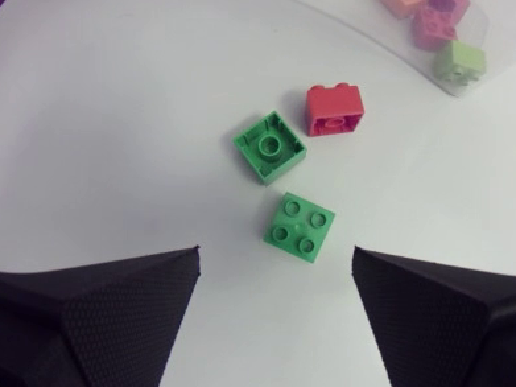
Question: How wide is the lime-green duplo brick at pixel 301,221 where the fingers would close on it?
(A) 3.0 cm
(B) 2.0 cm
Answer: A

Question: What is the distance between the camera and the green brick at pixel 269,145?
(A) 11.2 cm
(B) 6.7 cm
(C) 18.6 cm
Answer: C

